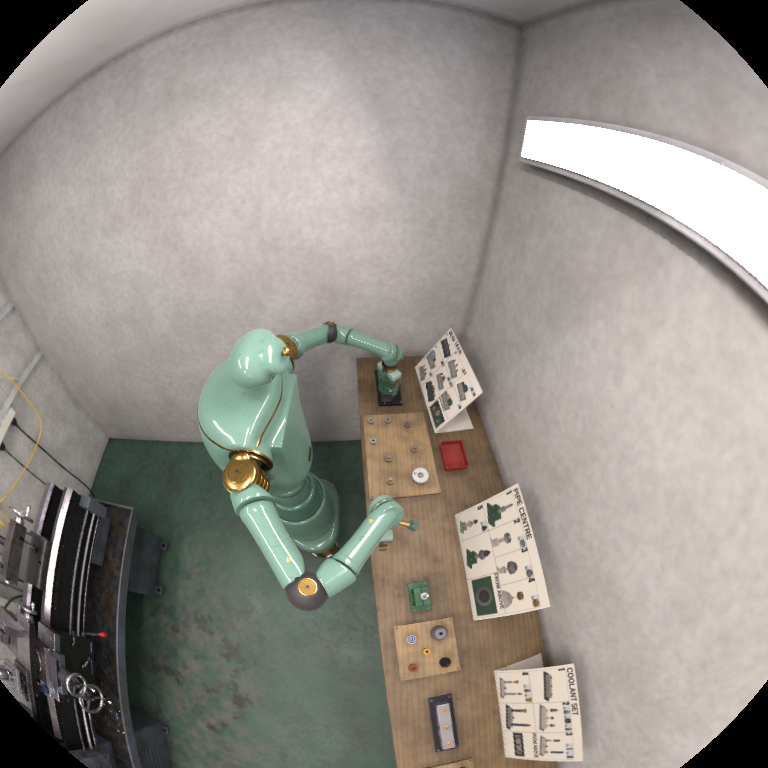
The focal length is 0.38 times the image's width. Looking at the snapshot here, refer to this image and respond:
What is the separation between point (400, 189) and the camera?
3.162 feet

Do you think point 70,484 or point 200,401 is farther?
point 70,484

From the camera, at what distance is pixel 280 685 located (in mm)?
971

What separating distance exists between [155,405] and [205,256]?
132.8cm

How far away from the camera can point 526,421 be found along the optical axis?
0.969 meters

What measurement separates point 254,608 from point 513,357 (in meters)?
1.991

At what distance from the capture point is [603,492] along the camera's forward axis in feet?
1.869

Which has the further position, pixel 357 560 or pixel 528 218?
pixel 528 218

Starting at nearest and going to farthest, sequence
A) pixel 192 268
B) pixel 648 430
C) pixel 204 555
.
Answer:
pixel 648 430, pixel 192 268, pixel 204 555

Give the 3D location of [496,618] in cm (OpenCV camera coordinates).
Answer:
(39.5, 82.4, 74.0)

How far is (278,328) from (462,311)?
943mm

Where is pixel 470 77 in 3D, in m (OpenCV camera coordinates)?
(0.315, -1.118, 0.607)

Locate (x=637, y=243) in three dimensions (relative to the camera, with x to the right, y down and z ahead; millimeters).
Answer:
(560, -310, 419)

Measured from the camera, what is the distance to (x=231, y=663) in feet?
3.313

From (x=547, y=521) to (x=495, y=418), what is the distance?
1.713 ft

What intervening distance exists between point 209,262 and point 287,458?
94.4 cm

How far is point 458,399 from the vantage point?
1212mm

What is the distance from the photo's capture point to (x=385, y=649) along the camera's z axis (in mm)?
674

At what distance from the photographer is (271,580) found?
145.2cm

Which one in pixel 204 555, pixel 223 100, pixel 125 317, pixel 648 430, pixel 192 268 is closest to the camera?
pixel 648 430

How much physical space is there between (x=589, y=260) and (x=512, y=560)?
2.960ft

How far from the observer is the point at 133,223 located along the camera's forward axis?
2.699 feet

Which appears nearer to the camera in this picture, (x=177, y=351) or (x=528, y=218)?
(x=528, y=218)
